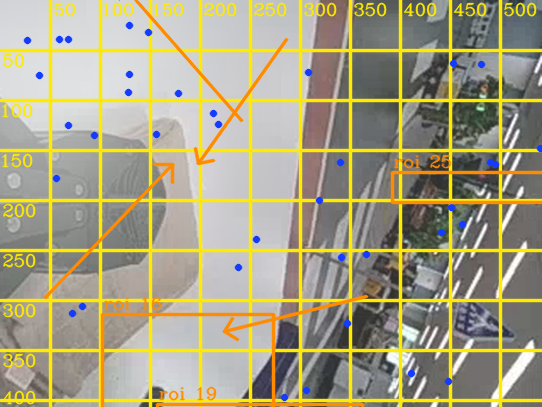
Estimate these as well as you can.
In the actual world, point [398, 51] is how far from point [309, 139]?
8.1 ft.

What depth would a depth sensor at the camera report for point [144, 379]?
1.5 ft.

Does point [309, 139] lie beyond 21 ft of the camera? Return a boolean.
False

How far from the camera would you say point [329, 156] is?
12.2 ft.

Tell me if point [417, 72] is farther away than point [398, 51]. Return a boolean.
True

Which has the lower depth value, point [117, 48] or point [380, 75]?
Point [117, 48].

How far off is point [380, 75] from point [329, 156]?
4.6 ft.

